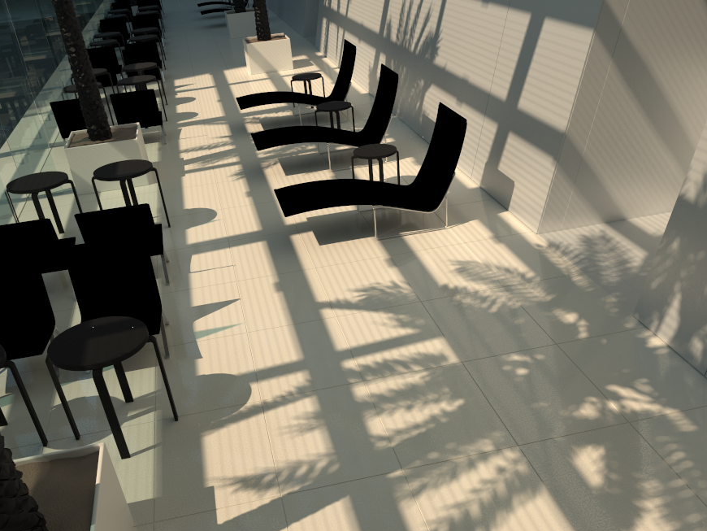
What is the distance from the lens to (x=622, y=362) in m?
5.51

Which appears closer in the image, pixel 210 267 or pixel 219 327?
pixel 219 327

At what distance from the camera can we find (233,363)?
5.97 m

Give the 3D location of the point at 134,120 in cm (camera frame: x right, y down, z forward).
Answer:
(-363, -233, 1251)

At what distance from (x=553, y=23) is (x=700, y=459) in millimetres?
5112

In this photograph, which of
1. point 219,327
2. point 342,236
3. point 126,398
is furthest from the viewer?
point 342,236

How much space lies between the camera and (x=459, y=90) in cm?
1032

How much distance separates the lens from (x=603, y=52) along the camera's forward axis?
7.31m

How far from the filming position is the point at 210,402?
5.47 metres

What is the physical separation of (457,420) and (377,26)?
36.0 ft

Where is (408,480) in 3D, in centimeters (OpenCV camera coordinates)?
(36, 138, 444)

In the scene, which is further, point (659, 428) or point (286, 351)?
point (286, 351)

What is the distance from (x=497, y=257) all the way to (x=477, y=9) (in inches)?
156

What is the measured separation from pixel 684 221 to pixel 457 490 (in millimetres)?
2912

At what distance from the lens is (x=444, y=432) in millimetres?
4884

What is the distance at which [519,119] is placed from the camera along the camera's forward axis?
28.0 ft

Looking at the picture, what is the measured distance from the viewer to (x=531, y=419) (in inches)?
195

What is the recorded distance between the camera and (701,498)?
4.09 meters

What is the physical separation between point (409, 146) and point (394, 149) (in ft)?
6.47

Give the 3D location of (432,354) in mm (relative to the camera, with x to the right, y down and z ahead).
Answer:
(658, 727, 5852)

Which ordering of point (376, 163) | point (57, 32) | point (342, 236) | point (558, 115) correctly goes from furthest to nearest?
point (57, 32)
point (376, 163)
point (342, 236)
point (558, 115)

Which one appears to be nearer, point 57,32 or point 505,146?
point 505,146

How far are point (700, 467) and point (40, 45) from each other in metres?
12.0
